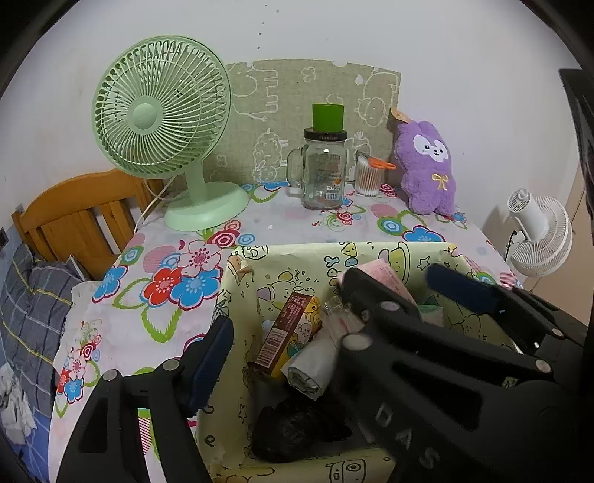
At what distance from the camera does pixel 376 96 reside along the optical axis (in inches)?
14.70

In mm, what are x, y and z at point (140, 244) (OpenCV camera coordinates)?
(-280, -26, 331)

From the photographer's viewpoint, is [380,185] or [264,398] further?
[380,185]

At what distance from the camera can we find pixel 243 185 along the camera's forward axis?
0.482 metres

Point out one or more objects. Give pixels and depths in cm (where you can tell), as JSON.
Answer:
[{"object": "yellow cartoon-print box", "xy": [238, 297], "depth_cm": 15.1}, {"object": "glass jar", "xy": [323, 171]}, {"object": "white fan", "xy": [538, 234]}, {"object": "wooden headboard", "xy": [82, 216]}, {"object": "cotton-swab pot", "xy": [368, 175], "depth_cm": 41.9}, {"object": "green desk fan", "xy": [163, 123], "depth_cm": 20.4}]

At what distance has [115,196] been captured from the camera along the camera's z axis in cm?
43.3

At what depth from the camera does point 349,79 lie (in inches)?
13.84

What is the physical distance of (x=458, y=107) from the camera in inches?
14.37

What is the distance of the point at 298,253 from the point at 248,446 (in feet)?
0.451

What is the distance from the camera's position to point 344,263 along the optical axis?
17.2 centimetres

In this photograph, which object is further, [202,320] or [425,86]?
[425,86]

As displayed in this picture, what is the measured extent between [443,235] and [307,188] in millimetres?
255

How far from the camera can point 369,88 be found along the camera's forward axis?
0.362 metres

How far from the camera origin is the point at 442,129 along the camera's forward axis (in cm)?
41.2

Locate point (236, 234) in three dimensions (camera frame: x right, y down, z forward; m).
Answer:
(-0.098, -0.040, 0.345)

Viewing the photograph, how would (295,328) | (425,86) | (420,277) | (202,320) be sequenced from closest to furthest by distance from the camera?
(295,328), (420,277), (202,320), (425,86)

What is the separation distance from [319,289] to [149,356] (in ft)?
0.629

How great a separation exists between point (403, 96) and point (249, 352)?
1.791ft
